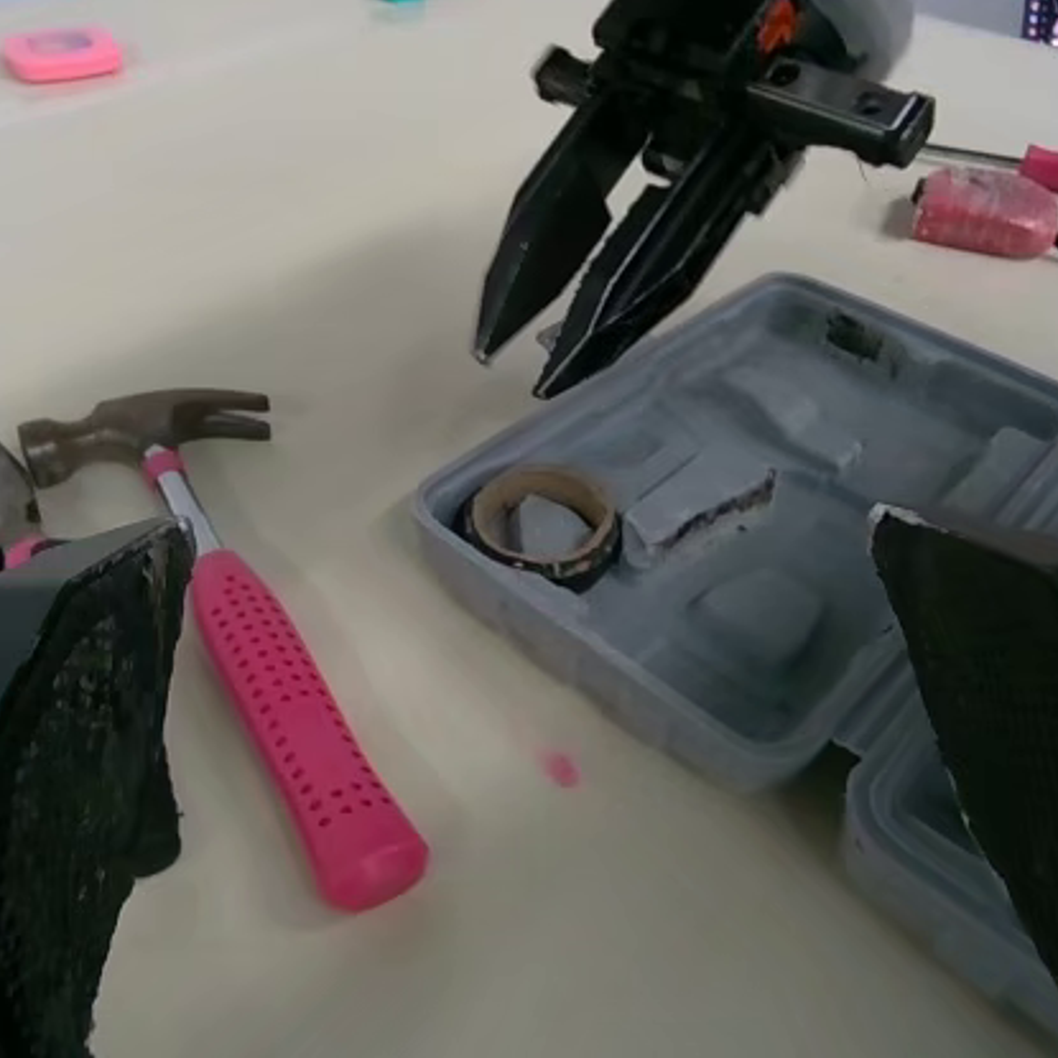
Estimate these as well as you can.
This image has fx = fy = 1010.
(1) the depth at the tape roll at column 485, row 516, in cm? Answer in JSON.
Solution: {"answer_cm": 27.1}
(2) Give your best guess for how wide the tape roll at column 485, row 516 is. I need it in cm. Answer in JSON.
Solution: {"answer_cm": 4.0}
